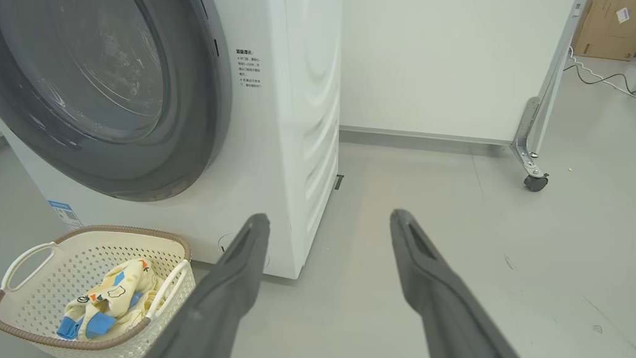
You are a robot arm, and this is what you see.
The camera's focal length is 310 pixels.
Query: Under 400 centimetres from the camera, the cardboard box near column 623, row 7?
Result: yes
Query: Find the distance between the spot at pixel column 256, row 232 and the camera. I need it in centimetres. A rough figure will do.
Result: The depth is 9 centimetres.
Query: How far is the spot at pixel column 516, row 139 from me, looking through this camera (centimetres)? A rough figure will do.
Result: 98 centimetres, roughly.
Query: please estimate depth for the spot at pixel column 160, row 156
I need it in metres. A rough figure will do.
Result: Roughly 0.47 metres.
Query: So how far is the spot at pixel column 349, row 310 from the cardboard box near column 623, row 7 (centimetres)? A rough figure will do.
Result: The distance is about 290 centimetres.
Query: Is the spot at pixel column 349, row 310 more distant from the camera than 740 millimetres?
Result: no
